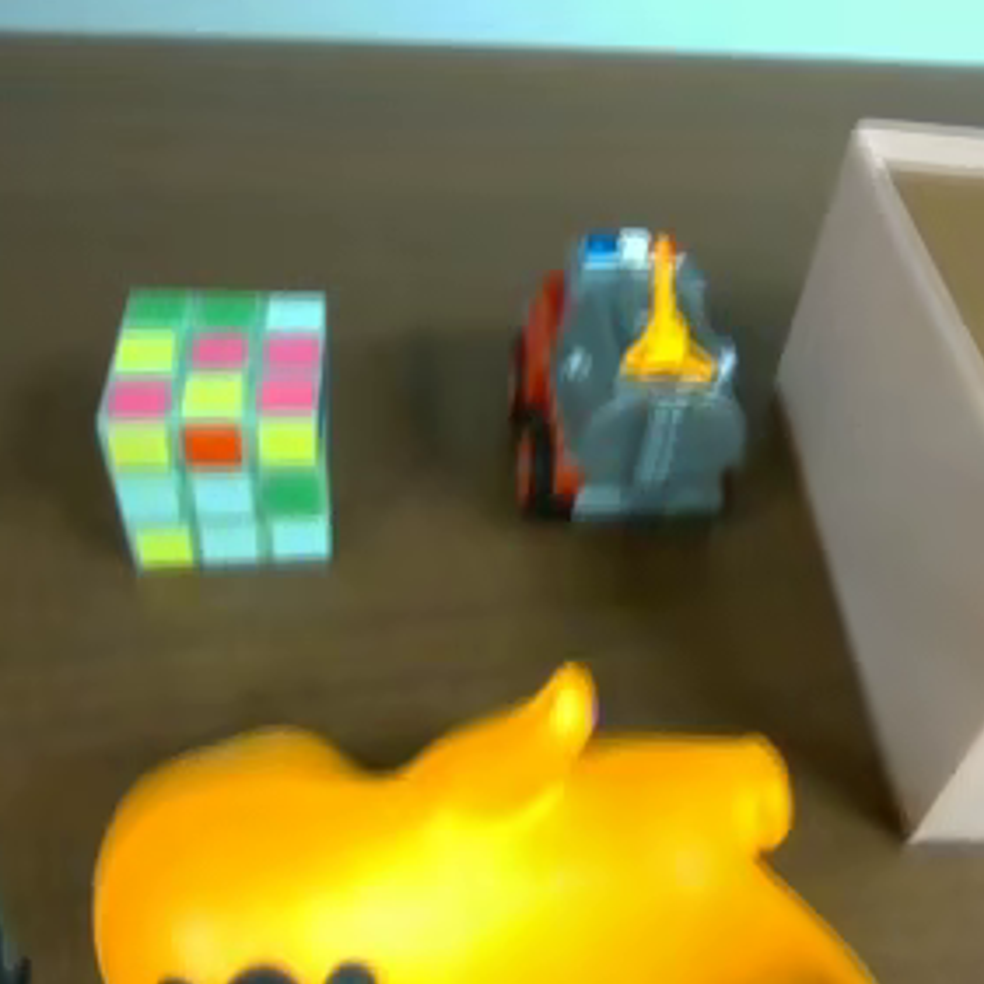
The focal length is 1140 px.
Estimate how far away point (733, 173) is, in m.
0.52
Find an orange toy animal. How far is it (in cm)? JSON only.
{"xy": [506, 912], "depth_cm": 20.1}
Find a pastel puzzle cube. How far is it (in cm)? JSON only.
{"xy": [218, 386], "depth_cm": 28.5}
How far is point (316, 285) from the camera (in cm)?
42.6
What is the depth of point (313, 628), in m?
0.32
